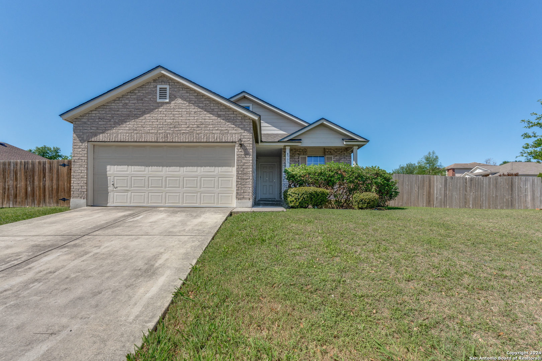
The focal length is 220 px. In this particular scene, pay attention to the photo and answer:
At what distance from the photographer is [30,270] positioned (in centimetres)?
313

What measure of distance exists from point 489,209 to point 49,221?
18538 mm

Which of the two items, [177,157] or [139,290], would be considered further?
[177,157]

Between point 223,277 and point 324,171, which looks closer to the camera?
point 223,277

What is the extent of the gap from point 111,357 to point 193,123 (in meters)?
7.95

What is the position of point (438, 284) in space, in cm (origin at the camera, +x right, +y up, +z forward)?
(210, -131, 280)

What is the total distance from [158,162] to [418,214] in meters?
9.81

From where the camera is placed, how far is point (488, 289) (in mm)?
2717

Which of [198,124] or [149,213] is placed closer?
[149,213]

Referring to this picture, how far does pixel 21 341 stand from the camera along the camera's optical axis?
72.4 inches

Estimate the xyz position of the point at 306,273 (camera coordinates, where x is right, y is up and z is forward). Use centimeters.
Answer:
(49, -126, 302)

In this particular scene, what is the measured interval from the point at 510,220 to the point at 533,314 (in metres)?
6.91

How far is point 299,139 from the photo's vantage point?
12.5 metres

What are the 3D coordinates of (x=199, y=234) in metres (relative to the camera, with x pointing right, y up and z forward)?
(-1.56, -1.17, 4.84)

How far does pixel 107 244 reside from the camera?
4.21 meters

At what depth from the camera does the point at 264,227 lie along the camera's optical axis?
17.3 ft

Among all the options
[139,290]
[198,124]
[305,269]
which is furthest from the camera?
[198,124]

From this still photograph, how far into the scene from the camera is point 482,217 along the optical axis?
298 inches

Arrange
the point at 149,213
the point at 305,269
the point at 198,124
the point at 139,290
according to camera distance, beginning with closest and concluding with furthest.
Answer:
the point at 139,290 < the point at 305,269 < the point at 149,213 < the point at 198,124

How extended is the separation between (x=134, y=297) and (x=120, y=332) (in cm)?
58

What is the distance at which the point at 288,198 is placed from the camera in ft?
30.5

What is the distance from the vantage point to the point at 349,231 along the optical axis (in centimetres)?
494

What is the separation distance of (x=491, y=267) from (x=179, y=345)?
427 centimetres
